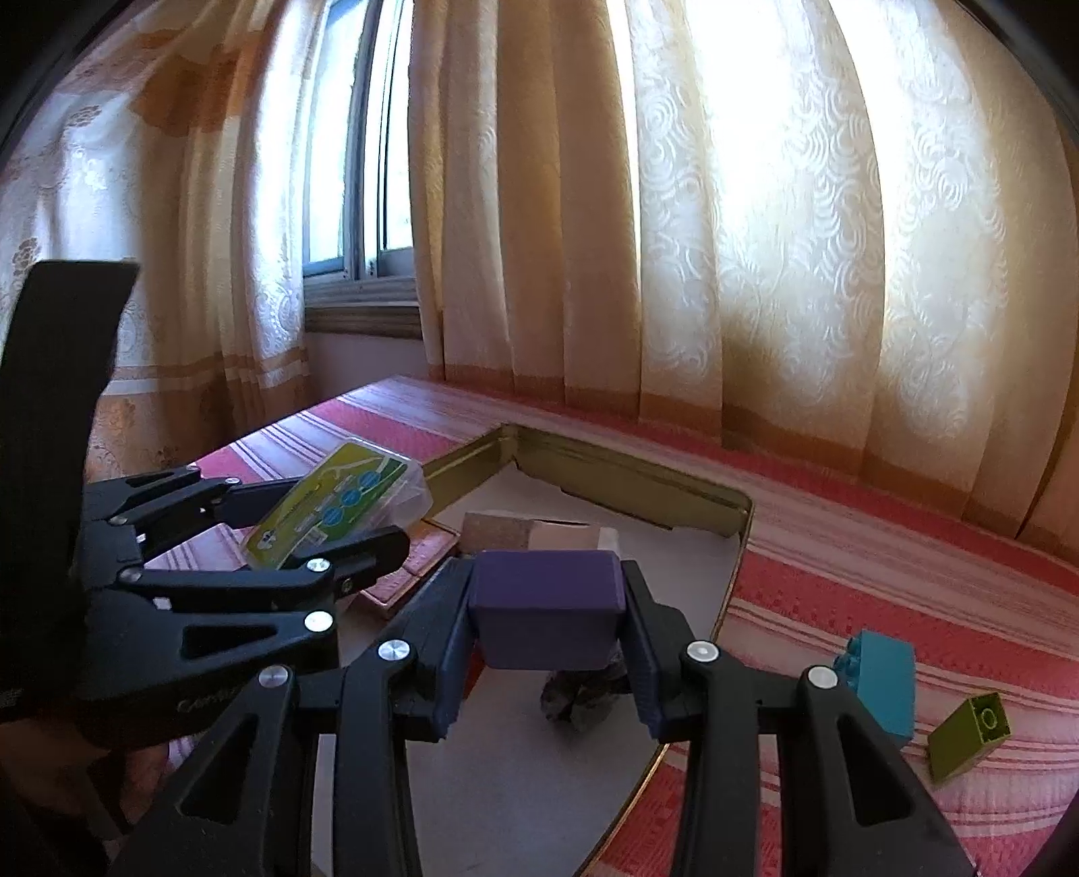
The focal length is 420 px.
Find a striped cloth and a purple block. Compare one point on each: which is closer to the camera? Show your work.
Striped cloth: at (841, 558), depth ≈ 25.1 cm
Purple block: at (545, 610), depth ≈ 9.4 cm
Compare the depths: 9.4 < 25.1
Closer: purple block
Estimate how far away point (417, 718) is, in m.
0.063
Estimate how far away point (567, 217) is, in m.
0.375
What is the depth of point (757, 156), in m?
0.278
